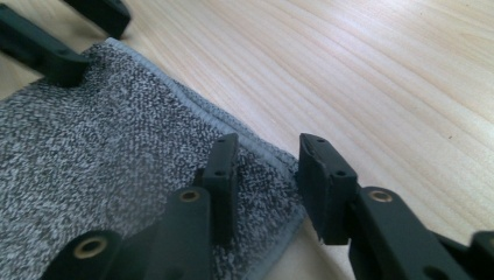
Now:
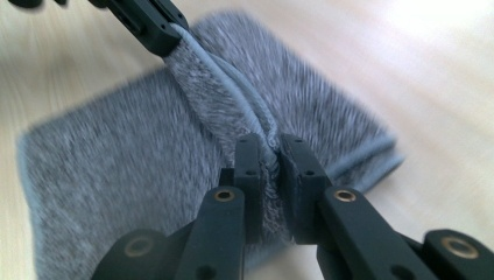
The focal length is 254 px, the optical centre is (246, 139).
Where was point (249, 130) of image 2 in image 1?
moved
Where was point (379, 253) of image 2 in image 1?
on the gripper
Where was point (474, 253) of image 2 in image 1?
on the gripper
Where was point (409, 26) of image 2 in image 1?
[336, 86]
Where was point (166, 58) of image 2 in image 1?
moved
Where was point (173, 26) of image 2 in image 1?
moved
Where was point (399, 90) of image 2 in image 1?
hidden
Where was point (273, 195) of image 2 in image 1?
moved
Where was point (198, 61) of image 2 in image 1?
moved
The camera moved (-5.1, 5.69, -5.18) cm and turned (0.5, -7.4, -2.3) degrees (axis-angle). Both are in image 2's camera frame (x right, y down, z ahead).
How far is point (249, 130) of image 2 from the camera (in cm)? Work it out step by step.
In image 1: it moved, so can't triangulate
Depth by eye: about 11.0 cm
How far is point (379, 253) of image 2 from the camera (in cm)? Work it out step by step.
In image 1: it moves with the camera, so can't triangulate
Depth by eye: about 4.8 cm
